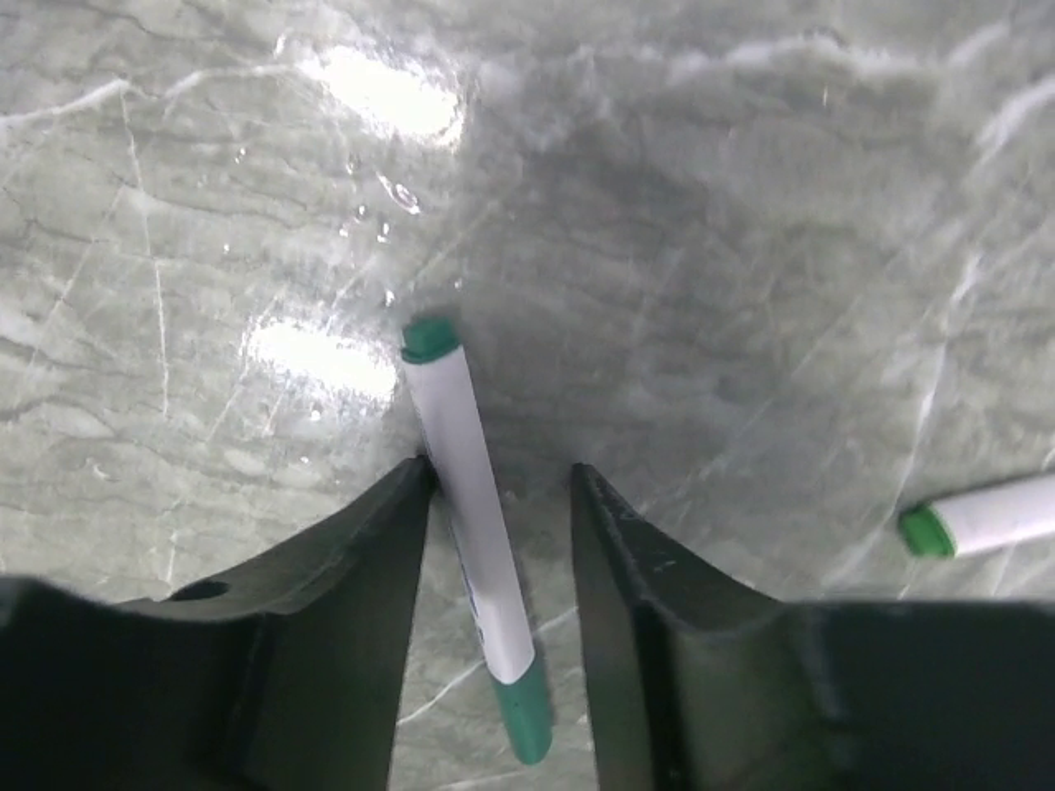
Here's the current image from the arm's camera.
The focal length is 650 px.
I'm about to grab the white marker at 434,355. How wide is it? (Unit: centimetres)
1.2cm
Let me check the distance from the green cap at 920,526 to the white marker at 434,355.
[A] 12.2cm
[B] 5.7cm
[A] 12.2cm
